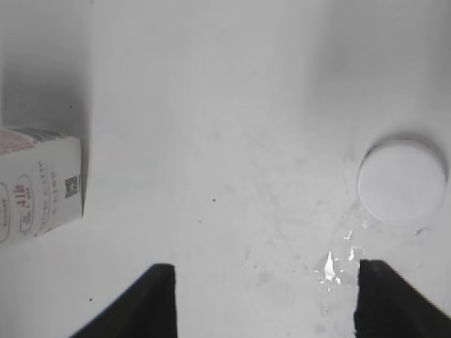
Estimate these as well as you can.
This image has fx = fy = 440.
To close the gap between the bottle at (24, 187) and the cap at (401, 180) by moving only the cap at (401, 180), which way should the arm slide it in the image, left or right?
a: right
b: left
b: left
Which side of the image centre is crowded by the cap at (401, 180), right or left?
a: left
b: right
b: right
